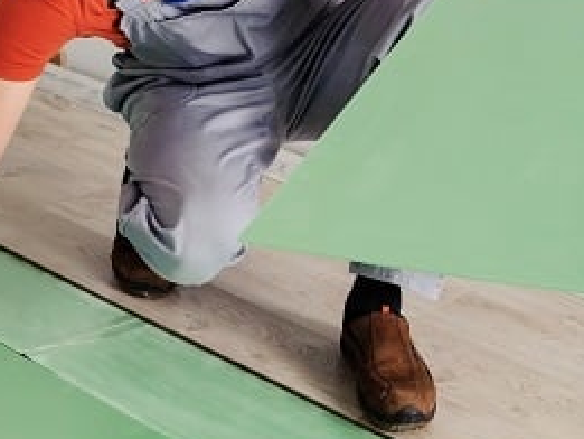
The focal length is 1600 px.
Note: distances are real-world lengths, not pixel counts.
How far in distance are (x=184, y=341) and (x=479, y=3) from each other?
3.49 ft

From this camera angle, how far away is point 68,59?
13.2 feet

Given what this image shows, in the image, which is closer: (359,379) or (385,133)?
(385,133)

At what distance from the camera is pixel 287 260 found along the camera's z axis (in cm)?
306

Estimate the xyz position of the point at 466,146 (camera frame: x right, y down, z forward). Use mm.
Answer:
(160, -67, 1470)

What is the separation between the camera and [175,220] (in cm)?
264

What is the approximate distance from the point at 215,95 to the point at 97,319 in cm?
43

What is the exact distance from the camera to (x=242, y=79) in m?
2.69

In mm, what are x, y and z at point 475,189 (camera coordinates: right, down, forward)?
(160, -26, 1399)

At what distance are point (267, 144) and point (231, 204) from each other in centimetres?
13

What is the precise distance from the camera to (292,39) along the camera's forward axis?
2.70m

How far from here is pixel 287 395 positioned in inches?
100

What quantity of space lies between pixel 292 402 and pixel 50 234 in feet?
2.45

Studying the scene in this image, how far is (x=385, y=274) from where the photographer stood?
2618 mm

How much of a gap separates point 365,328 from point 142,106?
1.78 feet

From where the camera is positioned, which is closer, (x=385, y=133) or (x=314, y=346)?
(x=385, y=133)

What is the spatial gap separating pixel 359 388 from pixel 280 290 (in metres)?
0.43

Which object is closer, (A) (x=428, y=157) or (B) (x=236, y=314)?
(A) (x=428, y=157)

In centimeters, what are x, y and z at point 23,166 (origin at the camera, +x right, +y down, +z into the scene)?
(-57, -11, 337)

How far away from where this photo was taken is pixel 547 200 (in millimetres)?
1355

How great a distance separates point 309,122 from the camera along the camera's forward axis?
273 centimetres
